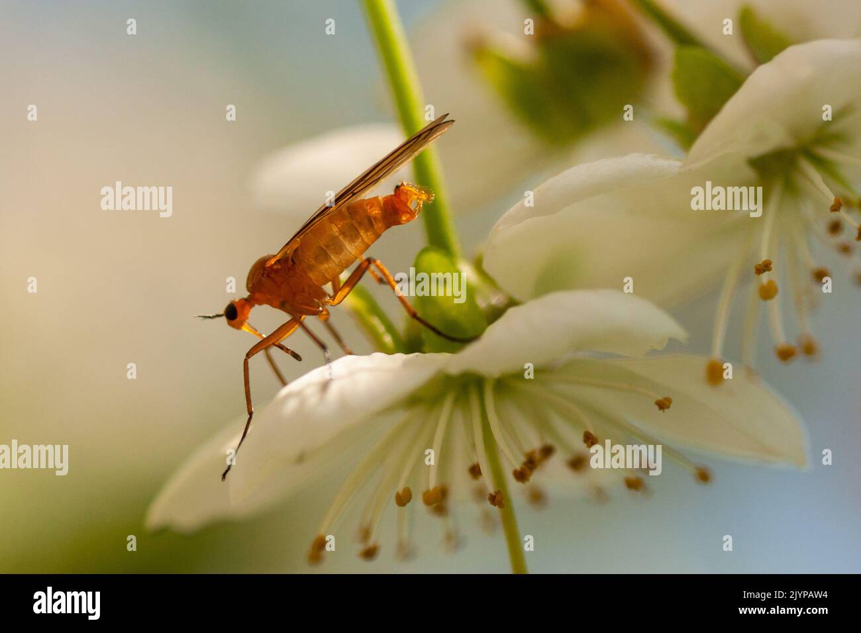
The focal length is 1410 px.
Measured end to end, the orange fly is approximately 0.015 metres.
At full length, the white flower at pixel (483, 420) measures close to 0.022 metres.
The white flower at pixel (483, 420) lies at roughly 0.052 metres from the camera.
